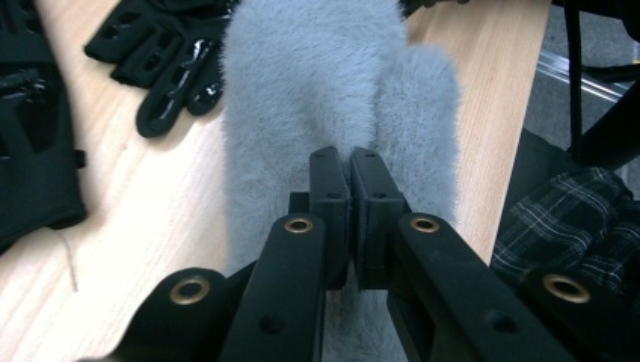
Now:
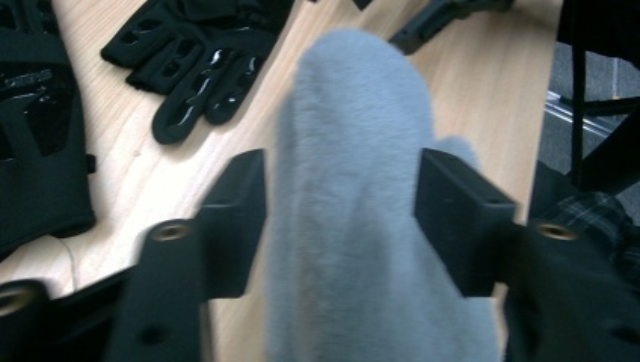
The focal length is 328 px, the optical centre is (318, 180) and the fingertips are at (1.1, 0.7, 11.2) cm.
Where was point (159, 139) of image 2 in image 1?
[143, 133]
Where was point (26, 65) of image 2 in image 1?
[13, 65]
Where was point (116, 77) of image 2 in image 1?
[101, 73]
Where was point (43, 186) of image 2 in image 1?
[36, 182]
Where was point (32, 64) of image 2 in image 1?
[18, 63]
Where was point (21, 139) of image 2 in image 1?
[15, 138]
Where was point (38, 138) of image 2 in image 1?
[30, 136]
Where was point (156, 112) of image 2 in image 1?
[139, 106]
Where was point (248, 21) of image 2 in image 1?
[227, 9]
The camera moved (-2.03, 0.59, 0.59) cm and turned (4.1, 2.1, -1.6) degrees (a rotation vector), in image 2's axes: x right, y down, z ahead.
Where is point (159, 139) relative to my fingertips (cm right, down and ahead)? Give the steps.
Match in image 1: (143, 133)
Lens distortion: small
Without the rotation = (143, 133) rotated by (-4.1, -2.1, 1.6) degrees = (130, 151)
Disparity in x = 130 − 159 = -29 px
Pixels from centre = 130 − 318 = -188 px
Depth = (focal length × move right − pixels from centre × move ahead) / disparity = (328 × (-2.03) − (-188) × 0.59) / (-29) = (-665.84 − (-110.92)) / (-29) = -554.92 / (-29) = 19.1 cm
Right of the camera = (x − centre x) × depth / focal length = (159 − 318) × 19.1 / 328 = -9.3 cm
Down from the camera = (y − centre y) × depth / focal length = (139 − 180) × 19.1 / 328 = -2.4 cm
From the fingertips = (right, down, depth) − fingertips = (-9.3, -2.4, 19.1) − (1.1, 0.7, 11.2) = (-10.4, -3.1, 7.9) cm
Between the fingers? no
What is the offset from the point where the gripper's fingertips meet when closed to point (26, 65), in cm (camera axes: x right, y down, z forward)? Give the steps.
Match in image 1: (13, 65)
Lens distortion: small
Without the rotation = (13, 65) rotated by (-4.1, -2.1, 1.6) degrees = (1, 79)
Disparity in x = 1 − 26 = -25 px
Pixels from centre = 1 − 318 = -317 px
Depth = (focal length × move right − pixels from centre × move ahead) / disparity = (328 × (-2.03) − (-317) × 0.59) / (-25) = (-665.84 − (-187.03)) / (-25) = -478.81 / (-25) = 19.2 cm
Right of the camera ≈ -17.3 cm
Down from the camera ≈ -6.8 cm
From the fingertips = (right, down, depth) − fingertips = (-17.3, -6.8, 19.2) − (1.1, 0.7, 11.2) = (-18.4, -7.5, 8.0) cm
Between the fingers? no
